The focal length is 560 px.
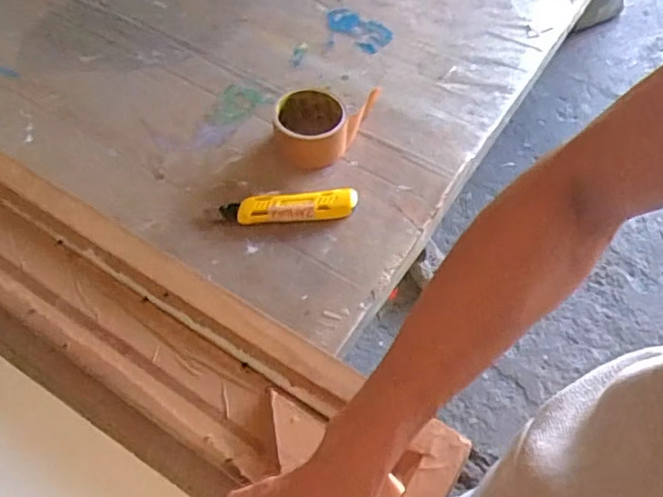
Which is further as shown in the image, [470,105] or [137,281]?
[470,105]

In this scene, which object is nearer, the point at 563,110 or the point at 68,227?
the point at 68,227

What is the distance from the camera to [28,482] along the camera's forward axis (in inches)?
18.73

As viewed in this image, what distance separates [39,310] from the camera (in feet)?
1.689

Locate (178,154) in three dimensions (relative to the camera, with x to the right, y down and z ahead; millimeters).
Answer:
(-183, -112, 670)

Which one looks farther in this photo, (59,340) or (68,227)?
(68,227)

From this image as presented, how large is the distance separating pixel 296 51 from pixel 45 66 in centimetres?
34.2

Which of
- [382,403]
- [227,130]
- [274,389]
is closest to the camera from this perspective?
[382,403]

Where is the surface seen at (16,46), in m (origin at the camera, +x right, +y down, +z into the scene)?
(-0.439, -0.282, 0.783)

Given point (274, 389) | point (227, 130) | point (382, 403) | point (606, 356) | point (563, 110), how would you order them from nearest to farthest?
point (382, 403) < point (274, 389) < point (227, 130) < point (606, 356) < point (563, 110)

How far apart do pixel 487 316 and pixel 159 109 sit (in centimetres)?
53.1

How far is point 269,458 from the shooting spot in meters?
0.446

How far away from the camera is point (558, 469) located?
28.9 cm

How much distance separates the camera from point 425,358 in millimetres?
350

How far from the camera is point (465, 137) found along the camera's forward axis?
705mm

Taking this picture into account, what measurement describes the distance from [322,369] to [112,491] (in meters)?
0.200

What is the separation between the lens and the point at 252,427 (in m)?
0.460

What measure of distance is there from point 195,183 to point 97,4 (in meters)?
0.405

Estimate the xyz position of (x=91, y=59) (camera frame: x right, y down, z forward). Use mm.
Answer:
(-333, -263, 782)

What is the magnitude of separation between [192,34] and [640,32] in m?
2.097

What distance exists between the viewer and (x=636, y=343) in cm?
147.2

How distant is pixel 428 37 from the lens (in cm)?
82.3

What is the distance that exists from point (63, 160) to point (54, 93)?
133 millimetres
